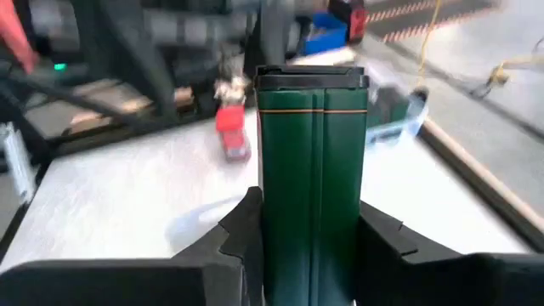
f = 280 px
distance camera to the spot at (310, 200) = 7.9 cm
distance camera to the spot at (388, 281) = 6.6 cm
farther of the spot at (473, 76) and the spot at (402, 141) = The spot at (473, 76)
the spot at (350, 262) distance from lens = 8.3 cm
